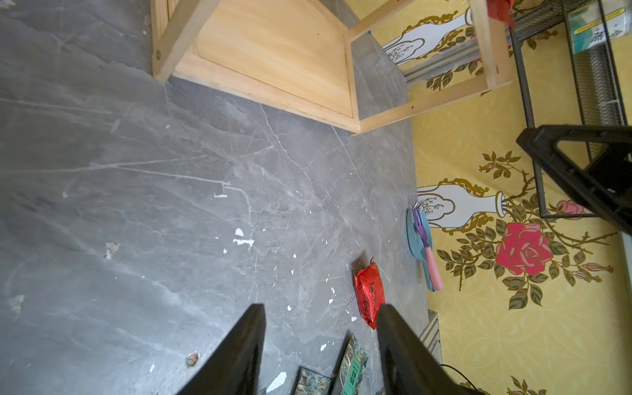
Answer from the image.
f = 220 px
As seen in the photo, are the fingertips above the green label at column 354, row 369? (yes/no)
yes
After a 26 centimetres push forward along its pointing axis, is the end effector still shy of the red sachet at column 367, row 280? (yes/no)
no
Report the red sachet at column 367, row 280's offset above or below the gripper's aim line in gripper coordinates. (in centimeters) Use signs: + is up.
-19.7
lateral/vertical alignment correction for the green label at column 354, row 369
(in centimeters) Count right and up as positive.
5.5, -28.5
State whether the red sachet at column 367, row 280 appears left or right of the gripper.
right
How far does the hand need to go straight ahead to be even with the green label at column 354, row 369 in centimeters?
12.0
